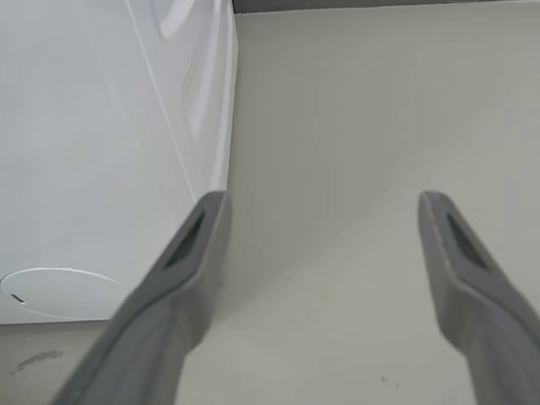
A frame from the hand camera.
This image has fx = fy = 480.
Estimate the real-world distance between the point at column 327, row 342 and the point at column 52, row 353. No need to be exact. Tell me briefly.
Somewhere around 274 millimeters.
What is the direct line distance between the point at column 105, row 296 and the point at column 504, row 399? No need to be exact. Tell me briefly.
My estimate is 416 millimeters.
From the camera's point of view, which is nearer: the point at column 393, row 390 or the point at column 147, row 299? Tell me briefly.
the point at column 147, row 299
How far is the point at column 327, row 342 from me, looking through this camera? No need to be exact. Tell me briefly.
The point at column 327, row 342 sits about 472 millimeters away.
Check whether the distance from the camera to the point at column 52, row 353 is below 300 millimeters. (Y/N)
N
